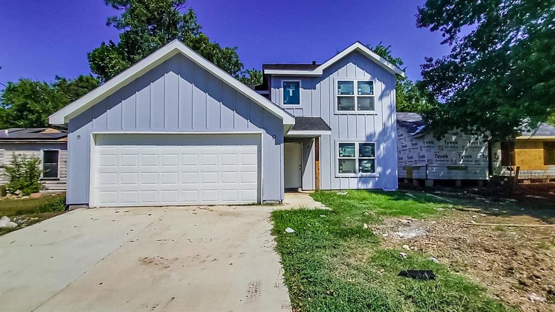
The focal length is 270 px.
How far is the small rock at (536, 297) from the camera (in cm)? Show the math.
Edges: (528, 294), (543, 301)
True size ≈ 17.3 cm
Apparent size = √((543 − 528)² + (301 − 294)²) = 17 px
Depth = focal length × true size ÷ apparent size = 270 × 17.3 ÷ 17 = 274.8 cm
